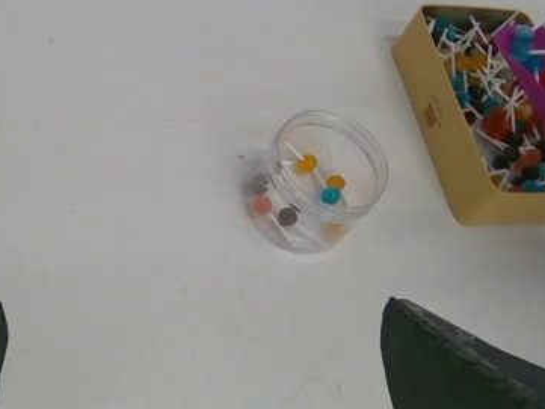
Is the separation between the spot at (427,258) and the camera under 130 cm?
Yep.
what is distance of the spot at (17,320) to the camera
38.9 cm.
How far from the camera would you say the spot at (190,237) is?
45.7 cm.
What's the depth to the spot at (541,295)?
52.6 cm.
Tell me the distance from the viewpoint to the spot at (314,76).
57.6 cm.
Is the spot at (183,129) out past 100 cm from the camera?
Nope.
